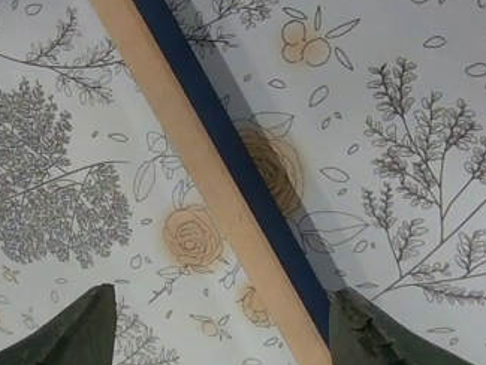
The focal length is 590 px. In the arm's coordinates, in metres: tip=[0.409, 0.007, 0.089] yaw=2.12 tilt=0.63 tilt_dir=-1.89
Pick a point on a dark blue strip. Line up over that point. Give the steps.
Dark blue strip: pixel (283, 237)
Where the gripper would land: (311, 201)
Offset right in the picture ~ -0.008 m
Offset up in the picture ~ -0.013 m
Picture right, in the arm's axes = (cos(yaw), sin(yaw)) = (cos(2.12), sin(2.12)) = (-0.522, 0.853)
Picture up, in the arm's axes = (-sin(yaw), cos(yaw)) = (-0.853, -0.522)
Move = offset right * picture right + offset up * picture up = -0.008 * (-0.522, 0.853) + (-0.013) * (-0.853, -0.522) = (0.015, 0.000) m
Goal = tip + move = (0.409, 0.007) + (0.015, 0.000) = (0.424, 0.007) m
Length of the move = sqrt(0.015**2 + 0.000**2) = 0.015 m
Lined up before the move (within 0.02 m)? 0.015 < 0.02, so yes
